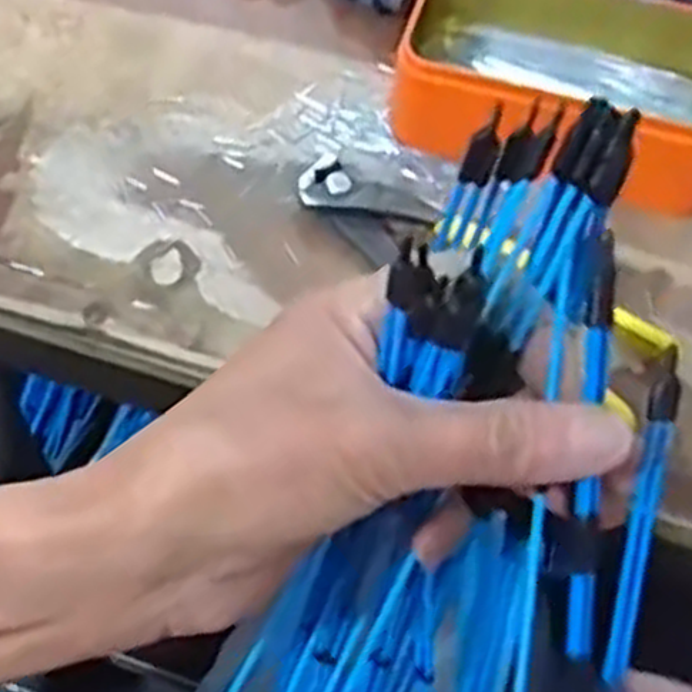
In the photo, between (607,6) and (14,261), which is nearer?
(14,261)

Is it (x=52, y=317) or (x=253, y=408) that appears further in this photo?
(x=52, y=317)

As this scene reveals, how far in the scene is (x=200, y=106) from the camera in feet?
1.563

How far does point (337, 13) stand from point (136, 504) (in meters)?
0.336

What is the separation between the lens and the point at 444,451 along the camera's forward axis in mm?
249

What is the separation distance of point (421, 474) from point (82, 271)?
224mm

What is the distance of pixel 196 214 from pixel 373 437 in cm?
22.5

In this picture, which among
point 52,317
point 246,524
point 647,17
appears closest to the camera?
point 246,524

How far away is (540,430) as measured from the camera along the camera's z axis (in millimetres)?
255

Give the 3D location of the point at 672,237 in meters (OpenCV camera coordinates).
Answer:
(0.134, -0.044, 0.449)

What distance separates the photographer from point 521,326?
0.270 metres

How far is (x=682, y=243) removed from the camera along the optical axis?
448mm

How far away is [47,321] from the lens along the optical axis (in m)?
0.415

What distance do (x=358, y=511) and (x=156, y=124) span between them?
27.2cm

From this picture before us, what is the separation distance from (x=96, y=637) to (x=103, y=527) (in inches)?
1.31

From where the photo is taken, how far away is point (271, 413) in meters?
0.250

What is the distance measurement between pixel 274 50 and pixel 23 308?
173mm

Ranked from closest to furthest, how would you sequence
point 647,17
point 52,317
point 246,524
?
point 246,524 < point 52,317 < point 647,17

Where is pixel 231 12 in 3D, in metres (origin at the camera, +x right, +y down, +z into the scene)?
(-0.054, -0.158, 0.508)

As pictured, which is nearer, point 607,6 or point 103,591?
point 103,591

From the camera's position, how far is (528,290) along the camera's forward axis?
0.268m

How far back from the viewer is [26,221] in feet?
1.433

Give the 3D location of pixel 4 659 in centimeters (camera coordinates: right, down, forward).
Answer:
(-8.5, 7.8, 26.0)
